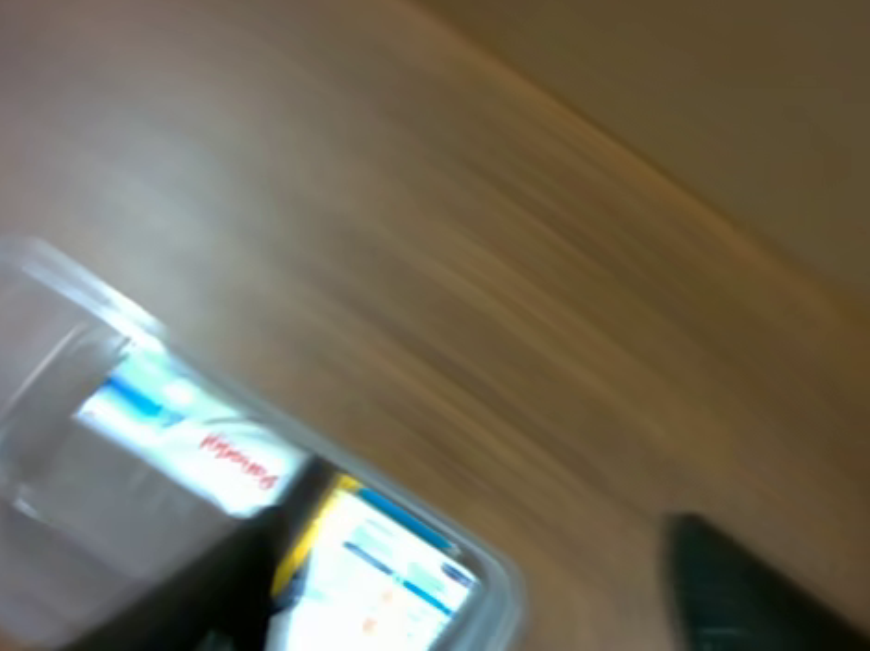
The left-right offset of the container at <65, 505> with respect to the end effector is 24.9 centimetres to the left.
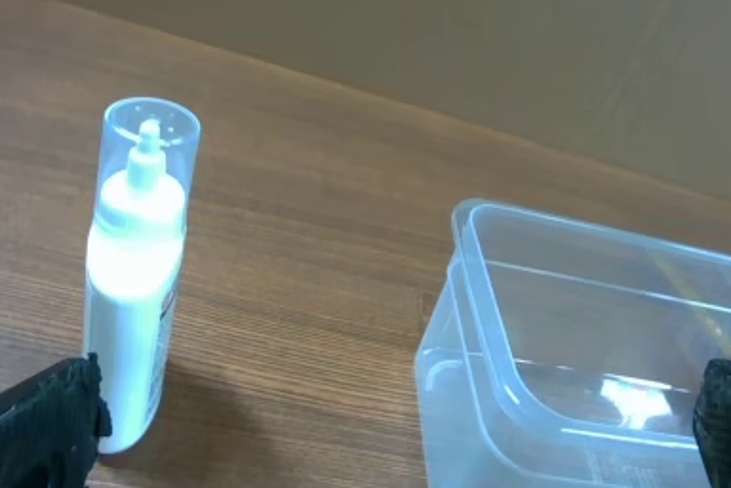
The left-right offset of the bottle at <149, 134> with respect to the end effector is 8.1 centimetres to the left.
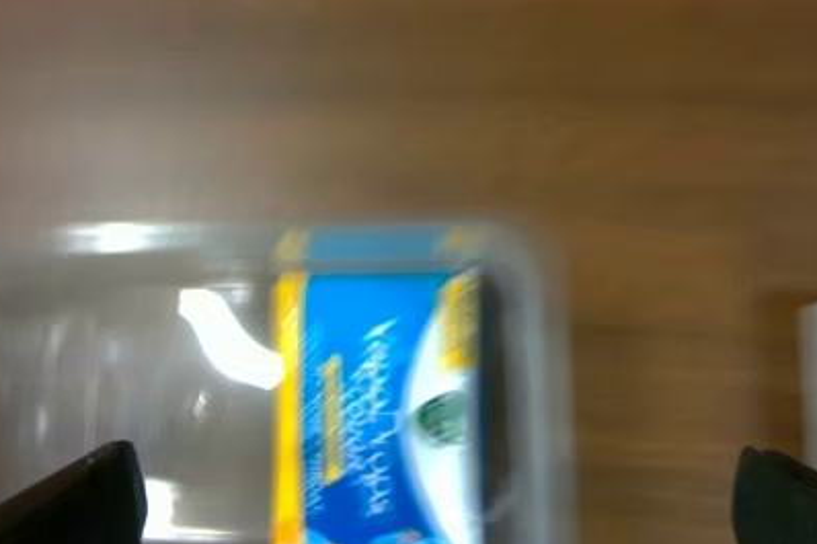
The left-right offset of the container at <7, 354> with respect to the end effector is 22.2 centimetres to the left.
